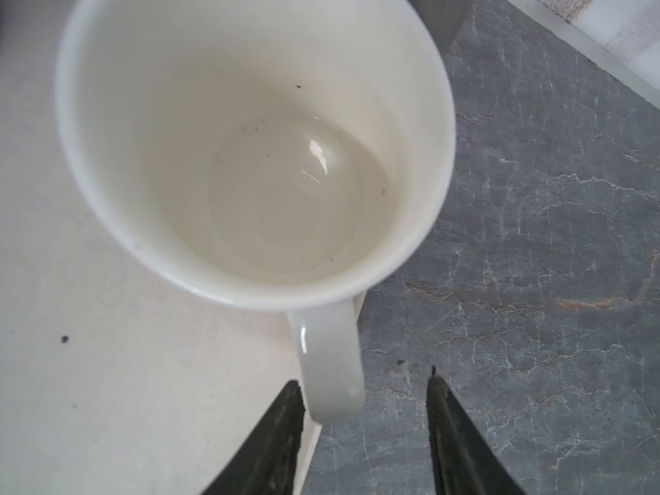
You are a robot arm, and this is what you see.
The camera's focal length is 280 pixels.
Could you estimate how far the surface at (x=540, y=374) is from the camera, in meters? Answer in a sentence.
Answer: From where the picture was taken, the surface at (x=540, y=374) is about 0.169 meters away.
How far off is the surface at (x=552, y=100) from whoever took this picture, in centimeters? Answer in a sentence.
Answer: In this image, the depth of the surface at (x=552, y=100) is roughly 17.9 centimeters.
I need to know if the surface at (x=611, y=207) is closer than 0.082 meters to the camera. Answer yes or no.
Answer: no
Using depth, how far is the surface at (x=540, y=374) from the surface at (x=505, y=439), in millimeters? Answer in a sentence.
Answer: A string stretched from the surface at (x=540, y=374) to the surface at (x=505, y=439) would measure 44 millimeters.
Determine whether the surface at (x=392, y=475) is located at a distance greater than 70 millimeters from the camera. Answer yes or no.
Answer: yes
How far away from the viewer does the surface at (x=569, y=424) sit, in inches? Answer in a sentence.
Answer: Relative to the camera, the surface at (x=569, y=424) sits at a depth of 6.7 inches.
